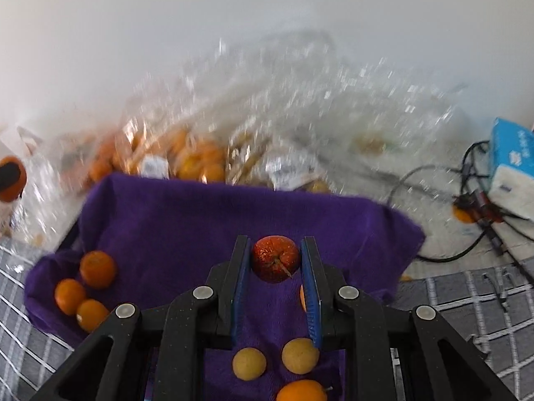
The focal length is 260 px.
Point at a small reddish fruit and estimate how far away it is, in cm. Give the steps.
Pixel: (275, 260)
Opposite edges: (276, 235), (276, 283)
Span in pixels = 283 − 235 = 48 px
Physical span ≈ 2.1 cm
Distance = focal length × physical span / span in pixels = 260 × 2.1 / 48 = 11.4 cm
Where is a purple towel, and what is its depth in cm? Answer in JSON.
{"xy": [196, 224], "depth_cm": 26.0}
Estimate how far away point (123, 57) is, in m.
0.308
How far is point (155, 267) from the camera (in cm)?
22.4
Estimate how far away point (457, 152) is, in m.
0.304
